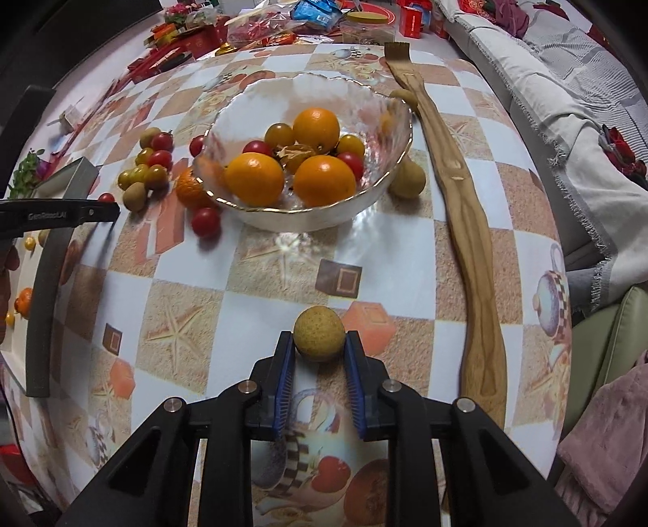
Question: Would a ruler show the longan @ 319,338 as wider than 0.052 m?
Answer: no

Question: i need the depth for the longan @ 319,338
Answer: around 0.110 m

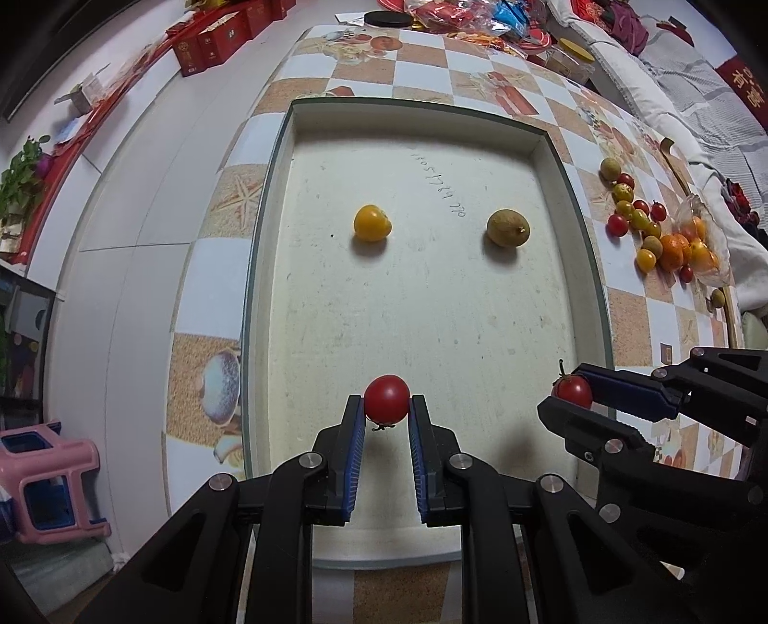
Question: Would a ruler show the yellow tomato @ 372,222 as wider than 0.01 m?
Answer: yes

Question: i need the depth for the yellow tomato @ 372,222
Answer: around 0.163 m

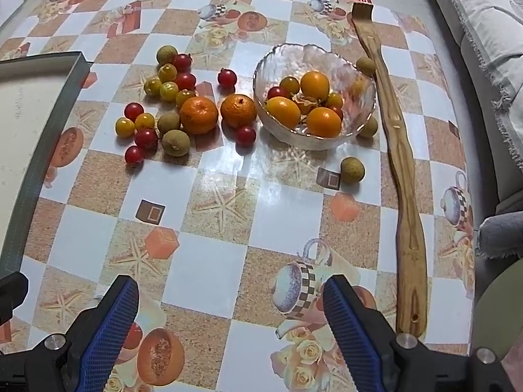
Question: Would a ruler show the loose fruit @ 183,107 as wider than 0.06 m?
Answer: no

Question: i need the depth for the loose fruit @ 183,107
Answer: around 0.297 m

